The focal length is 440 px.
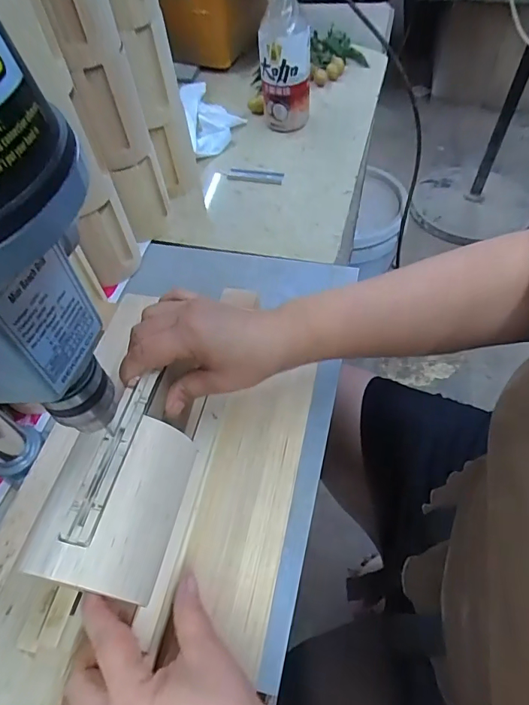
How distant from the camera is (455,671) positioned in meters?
0.256

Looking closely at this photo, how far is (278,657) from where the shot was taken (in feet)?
1.001

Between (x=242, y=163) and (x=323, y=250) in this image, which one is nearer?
(x=323, y=250)

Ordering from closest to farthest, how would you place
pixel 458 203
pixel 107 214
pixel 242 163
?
pixel 107 214, pixel 242 163, pixel 458 203

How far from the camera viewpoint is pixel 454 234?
1.519 metres

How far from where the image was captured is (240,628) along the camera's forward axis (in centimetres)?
28.0

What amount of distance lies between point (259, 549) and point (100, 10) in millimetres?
463

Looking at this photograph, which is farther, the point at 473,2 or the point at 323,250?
the point at 473,2

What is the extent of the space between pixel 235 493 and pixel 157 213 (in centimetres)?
35.8

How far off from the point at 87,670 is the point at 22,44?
0.432 meters

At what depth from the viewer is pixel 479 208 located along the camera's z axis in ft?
5.106

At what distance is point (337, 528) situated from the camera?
924 millimetres

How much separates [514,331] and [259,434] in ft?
0.673

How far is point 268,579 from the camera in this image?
0.986ft

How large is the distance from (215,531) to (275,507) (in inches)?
1.86

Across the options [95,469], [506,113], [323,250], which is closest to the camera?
[95,469]

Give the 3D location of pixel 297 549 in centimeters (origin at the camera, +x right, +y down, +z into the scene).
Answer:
(2.5, 15.1, 33.9)

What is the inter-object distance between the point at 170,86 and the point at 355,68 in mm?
404

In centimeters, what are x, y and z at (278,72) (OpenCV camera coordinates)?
(1.9, -37.7, 59.5)

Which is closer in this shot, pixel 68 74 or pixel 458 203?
pixel 68 74

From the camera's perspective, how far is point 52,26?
1.183ft

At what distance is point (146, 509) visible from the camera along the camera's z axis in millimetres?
262

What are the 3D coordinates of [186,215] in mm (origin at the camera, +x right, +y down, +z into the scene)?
(-100, -176, 567)
